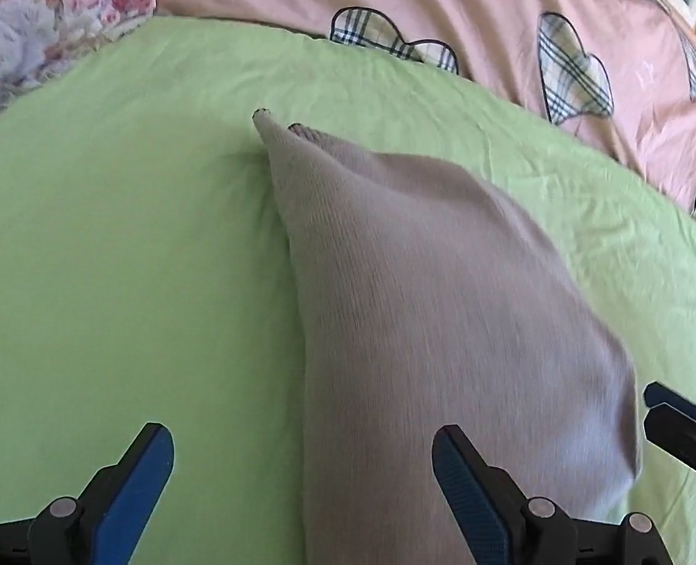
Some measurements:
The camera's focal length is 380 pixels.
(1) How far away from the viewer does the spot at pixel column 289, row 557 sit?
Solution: about 0.129 meters
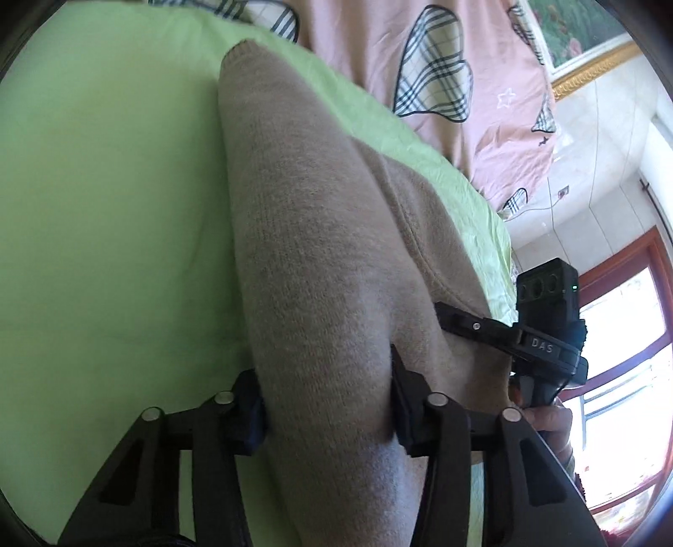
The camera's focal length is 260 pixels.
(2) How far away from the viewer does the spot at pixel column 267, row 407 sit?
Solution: about 0.080 meters
